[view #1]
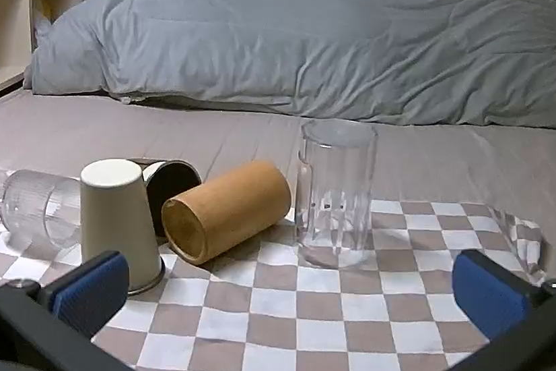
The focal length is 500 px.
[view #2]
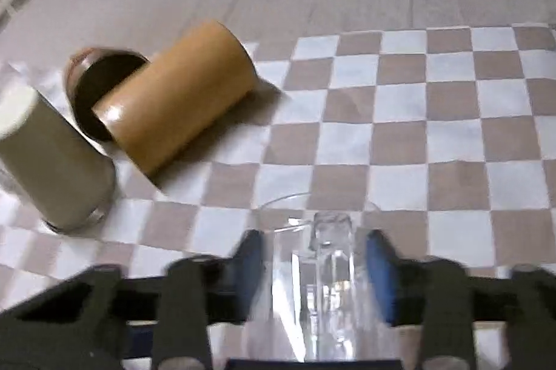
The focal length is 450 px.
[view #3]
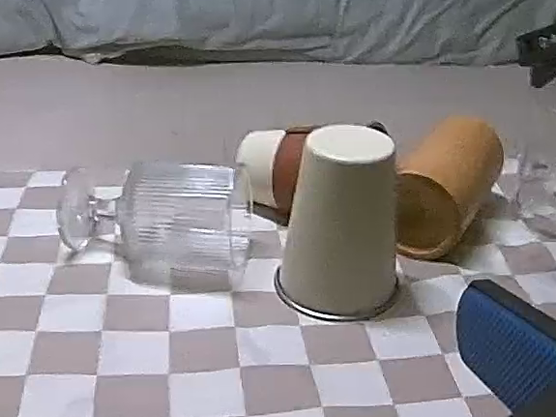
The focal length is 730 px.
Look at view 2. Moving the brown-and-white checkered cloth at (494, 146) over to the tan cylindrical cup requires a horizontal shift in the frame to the left.
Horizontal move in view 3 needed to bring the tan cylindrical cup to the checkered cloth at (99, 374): left.
